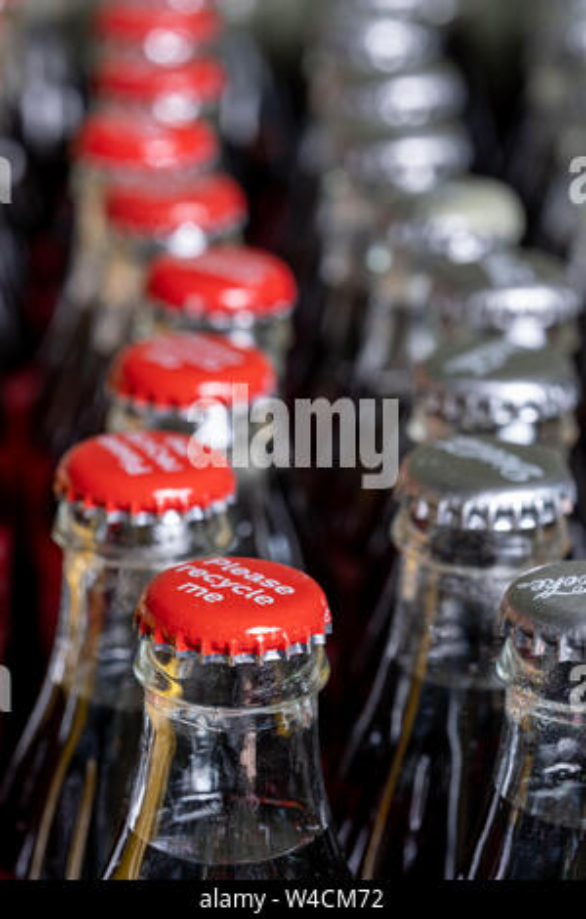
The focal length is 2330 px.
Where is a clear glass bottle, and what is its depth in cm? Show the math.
Pixel: (442, 650)
Endpoints: (383, 876), (497, 442)
Apparent size = sqrt((497 - 383)^2 + (876 - 442)^2) = 449 px
Real size: about 8.4 cm
Distance from the camera = focal length * real size / apparent size = 2330 * 8.4 / 449 = 43.6 cm
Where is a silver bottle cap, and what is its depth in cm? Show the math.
Pixel: (485, 485)
Endpoints: (399, 480), (575, 489)
Apparent size = sqrt((575 - 399)^2 + (489 - 480)^2) = 176 px
Real size: about 3.3 cm
Distance from the camera = focal length * real size / apparent size = 2330 * 3.3 / 176 = 43.7 cm
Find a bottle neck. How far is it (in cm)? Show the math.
Pixel: (229, 757)
Endpoints: (221, 863), (237, 665)
Apparent size = sqrt((237 - 221)^2 + (863 - 665)^2) = 199 px
Real size: about 3.3 cm
Distance from the camera = focal length * real size / apparent size = 2330 * 3.3 / 199 = 38.6 cm
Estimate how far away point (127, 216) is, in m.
0.587
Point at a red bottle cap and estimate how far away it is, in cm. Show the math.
Pixel: (235, 609)
Endpoints: (139, 605), (329, 611)
Apparent size = sqrt((329 - 139)^2 + (611 - 605)^2) = 190 px
Real size: about 3.1 cm
Distance from the camera = focal length * real size / apparent size = 2330 * 3.1 / 190 = 38.0 cm
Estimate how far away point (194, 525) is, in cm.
43.3
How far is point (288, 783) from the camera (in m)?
0.388
